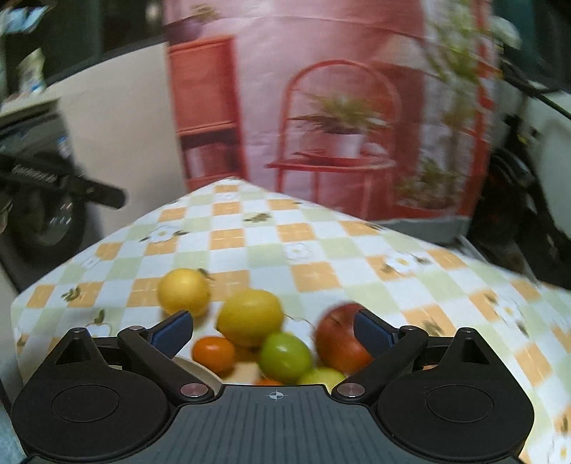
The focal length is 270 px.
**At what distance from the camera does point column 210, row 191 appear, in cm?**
Maybe 58.5 cm.

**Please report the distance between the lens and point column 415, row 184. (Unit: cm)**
I'd say 91.6 cm.

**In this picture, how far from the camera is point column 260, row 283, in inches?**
About 13.1 in.

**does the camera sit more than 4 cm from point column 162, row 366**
yes

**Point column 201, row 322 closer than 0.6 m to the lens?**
yes

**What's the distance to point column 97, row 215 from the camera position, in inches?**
I'd estimate 45.6 in.

